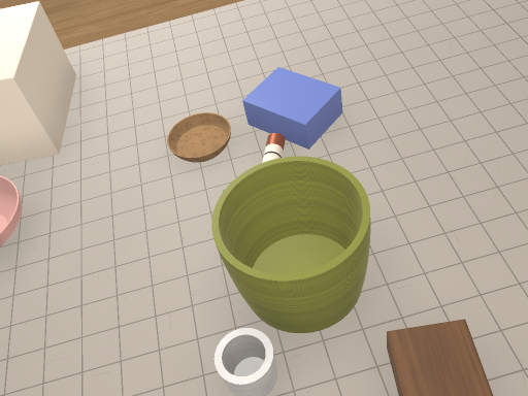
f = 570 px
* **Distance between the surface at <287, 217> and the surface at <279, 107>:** 4.2 inches
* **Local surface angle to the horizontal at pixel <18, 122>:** 90°
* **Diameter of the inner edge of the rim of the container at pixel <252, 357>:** 1.0 inches
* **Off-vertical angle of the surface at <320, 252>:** 90°
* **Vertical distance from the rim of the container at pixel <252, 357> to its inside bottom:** 1.0 inches
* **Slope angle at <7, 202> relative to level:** 38°
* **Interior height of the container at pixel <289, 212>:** 2.6 inches
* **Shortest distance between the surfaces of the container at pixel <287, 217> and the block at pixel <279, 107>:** 3.1 inches
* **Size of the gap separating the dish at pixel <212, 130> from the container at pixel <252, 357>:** 6.5 inches
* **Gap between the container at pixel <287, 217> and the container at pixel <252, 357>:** 0.5 inches
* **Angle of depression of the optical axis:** 48°
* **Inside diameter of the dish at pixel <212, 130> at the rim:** 2.0 inches
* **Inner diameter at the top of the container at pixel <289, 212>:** 3.2 inches
